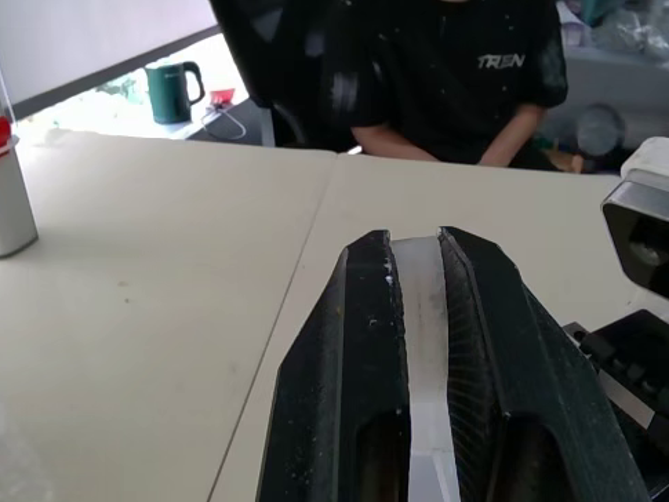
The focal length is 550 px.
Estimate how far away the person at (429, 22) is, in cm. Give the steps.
Physical size ≈ 38.9 cm
Opposite edges: (327, 22), (559, 22)
Apparent size = 559 - 327 = 232 px
Distance from the camera = focal length × physical size / apparent size = 550 × 38.9 / 232 = 92.2 cm
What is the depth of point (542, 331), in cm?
6.9
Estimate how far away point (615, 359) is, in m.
0.161
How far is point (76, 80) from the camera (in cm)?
108.9
